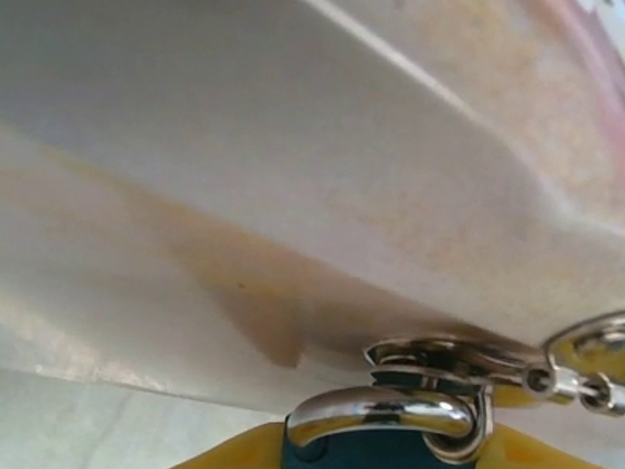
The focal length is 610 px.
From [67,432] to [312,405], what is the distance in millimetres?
88

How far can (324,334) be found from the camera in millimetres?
81

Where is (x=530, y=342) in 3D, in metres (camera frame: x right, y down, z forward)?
(0.026, 0.013, 0.071)

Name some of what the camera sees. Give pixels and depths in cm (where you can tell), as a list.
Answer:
- pink tin (356, 88)
- padlock (373, 466): 7.7 cm
- silvery shackle (382, 409): 7.1 cm
- clasp (619, 349): 6.7 cm

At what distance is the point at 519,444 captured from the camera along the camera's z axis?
0.079 metres

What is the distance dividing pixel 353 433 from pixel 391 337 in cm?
1.4

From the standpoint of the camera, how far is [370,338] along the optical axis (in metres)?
0.079

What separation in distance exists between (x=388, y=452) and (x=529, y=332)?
24 mm

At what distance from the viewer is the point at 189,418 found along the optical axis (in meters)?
0.157

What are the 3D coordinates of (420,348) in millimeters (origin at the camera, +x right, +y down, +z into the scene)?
(13, 14, 75)

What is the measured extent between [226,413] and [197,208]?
11.7 cm

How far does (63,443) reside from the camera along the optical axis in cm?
14.0

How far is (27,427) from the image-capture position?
13.6 cm

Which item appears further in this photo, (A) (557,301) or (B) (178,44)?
(A) (557,301)

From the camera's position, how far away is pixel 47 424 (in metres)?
0.138

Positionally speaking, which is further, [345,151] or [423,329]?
[423,329]

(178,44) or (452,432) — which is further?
(452,432)

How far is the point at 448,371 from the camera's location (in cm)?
7.4
